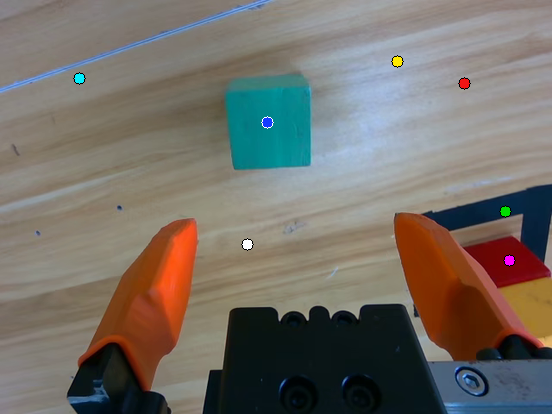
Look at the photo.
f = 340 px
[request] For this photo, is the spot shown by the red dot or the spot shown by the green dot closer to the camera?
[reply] Between the spot shown by the green dot and the spot shown by the red dot, the nearer to the camera turns out to be the spot shown by the red dot.
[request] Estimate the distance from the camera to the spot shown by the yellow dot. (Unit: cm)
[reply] The distance from the camera to the spot shown by the yellow dot comes out to 18.9 cm.
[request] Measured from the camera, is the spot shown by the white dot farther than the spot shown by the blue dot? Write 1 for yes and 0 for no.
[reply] 1
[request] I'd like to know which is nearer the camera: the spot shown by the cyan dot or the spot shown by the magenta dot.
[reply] From the camera's viewpoint, the closer of the spot shown by the cyan dot and the spot shown by the magenta dot is the spot shown by the cyan dot.
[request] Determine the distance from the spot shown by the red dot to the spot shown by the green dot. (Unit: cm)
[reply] Straight-line distance, the spot shown by the red dot to the spot shown by the green dot: 10.2 cm.
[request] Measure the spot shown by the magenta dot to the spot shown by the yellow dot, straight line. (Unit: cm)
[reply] The actual distance between the spot shown by the magenta dot and the spot shown by the yellow dot is close to 15.6 cm.
